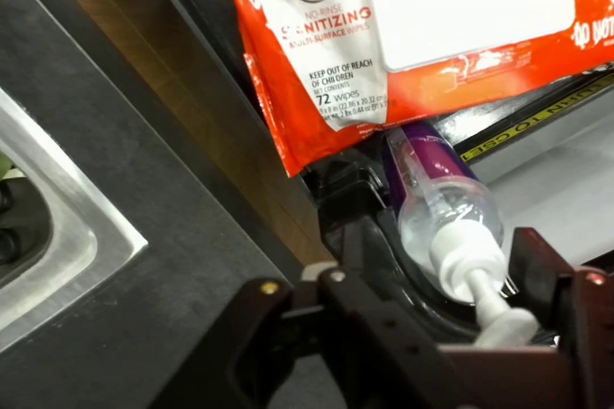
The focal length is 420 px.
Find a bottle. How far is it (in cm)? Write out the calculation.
Position in the image: (443, 202)
Edge pixels: (407, 254), (501, 221)
Size in pixels = √((501 - 407)² + (254 - 221)²) = 100 px
True size ≈ 4.3 cm
Distance from the camera = focal length · true size / size in pixels = 420 · 4.3 / 100 = 18.1 cm
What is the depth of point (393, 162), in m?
0.249
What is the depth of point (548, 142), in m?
0.478
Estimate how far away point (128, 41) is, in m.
0.352
